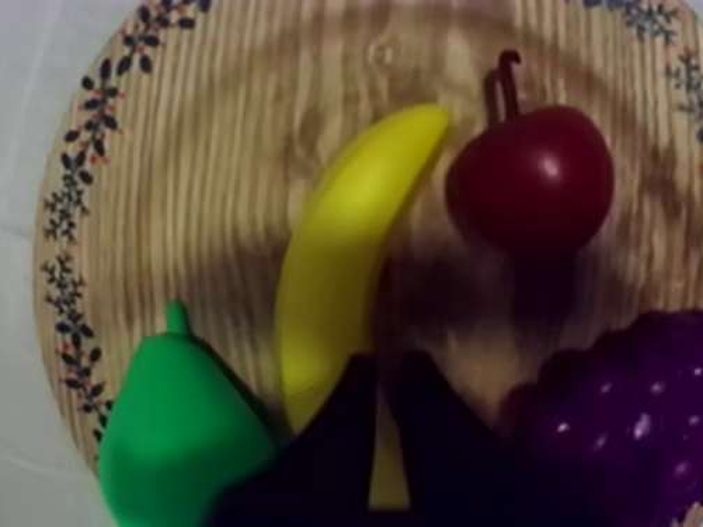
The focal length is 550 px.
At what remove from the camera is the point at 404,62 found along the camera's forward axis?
199 millimetres

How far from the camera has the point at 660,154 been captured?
0.180 m

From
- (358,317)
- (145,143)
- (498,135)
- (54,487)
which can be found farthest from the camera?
(54,487)

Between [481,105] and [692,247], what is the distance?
10.0 cm

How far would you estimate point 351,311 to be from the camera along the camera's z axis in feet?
0.600

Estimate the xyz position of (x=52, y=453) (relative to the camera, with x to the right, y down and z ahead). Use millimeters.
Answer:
(-161, 100, 245)

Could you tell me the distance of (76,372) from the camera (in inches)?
8.78

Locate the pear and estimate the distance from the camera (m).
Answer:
(176, 435), 0.179 m

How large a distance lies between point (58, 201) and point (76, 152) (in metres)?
0.024

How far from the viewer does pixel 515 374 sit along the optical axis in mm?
202

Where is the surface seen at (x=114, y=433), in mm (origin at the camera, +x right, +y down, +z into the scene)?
(-92, 65, 188)

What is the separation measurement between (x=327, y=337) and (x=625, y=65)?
5.94 inches

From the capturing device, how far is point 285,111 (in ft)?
0.679

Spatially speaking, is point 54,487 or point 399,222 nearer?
point 399,222

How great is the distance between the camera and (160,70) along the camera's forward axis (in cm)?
20.7

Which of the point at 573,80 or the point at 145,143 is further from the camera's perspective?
the point at 145,143

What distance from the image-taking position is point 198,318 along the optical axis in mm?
219

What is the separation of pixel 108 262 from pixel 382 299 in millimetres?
118
